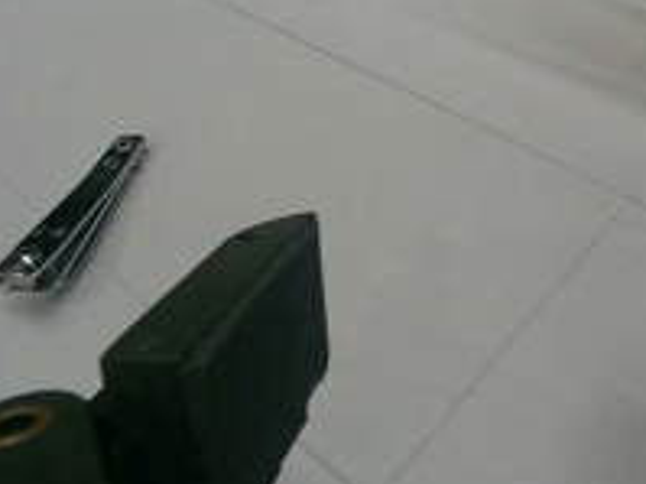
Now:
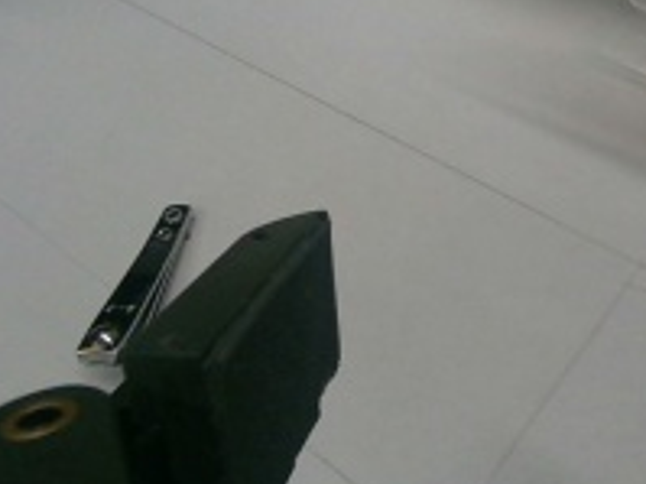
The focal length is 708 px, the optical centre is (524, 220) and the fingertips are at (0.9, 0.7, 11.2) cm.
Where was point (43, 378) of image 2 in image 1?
out of view
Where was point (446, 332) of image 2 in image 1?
[404, 268]
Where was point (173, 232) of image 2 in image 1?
[122, 160]
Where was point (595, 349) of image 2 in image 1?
[572, 286]
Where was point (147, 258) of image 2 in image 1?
[89, 185]
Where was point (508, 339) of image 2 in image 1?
[473, 275]
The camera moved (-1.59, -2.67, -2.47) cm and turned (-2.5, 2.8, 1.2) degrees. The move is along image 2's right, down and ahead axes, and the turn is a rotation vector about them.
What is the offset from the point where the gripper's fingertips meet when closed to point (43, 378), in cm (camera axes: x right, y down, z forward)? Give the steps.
In image 1: out of view, so can't triangulate
Estimated depth ≈ 19.8 cm
Right of the camera ≈ -13.6 cm
Down from the camera ≈ 4.5 cm
From the fingertips = (right, down, depth) - fingertips = (-13.6, 4.5, 19.8) - (0.9, 0.7, 11.2) = (-14.5, 3.8, 8.6) cm
Is that point where the fingertips would close? no
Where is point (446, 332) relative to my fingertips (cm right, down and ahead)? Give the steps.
In image 1: (404, 268)
Lens distortion: small
With the camera's turn undone = (404, 268) rotated by (2.5, -2.8, -1.2) degrees = (369, 240)
Disparity in y = 240 - 332 = -92 px
Pixels from centre = 240 - 220 = 20 px
Depth = (focal length · move down - pixels from centre · move ahead) / disparity = (708 · (-2.67) - 20 · (-2.47)) / (-92) = (-1890.36 - (-49.4)) / (-92) = -1840.96 / (-92) = 20.0 cm
Right of the camera = (x - centre x) · depth / focal length = (446 - 524) · 20.0 / 708 = -2.2 cm
Down from the camera = (y - centre y) · depth / focal length = (332 - 220) · 20.0 / 708 = 3.2 cm
From the fingertips = (right, down, depth) - fingertips = (-2.2, 3.2, 20.0) - (0.9, 0.7, 11.2) = (-3.1, 2.5, 8.8) cm
Is that point where the fingertips would close? no
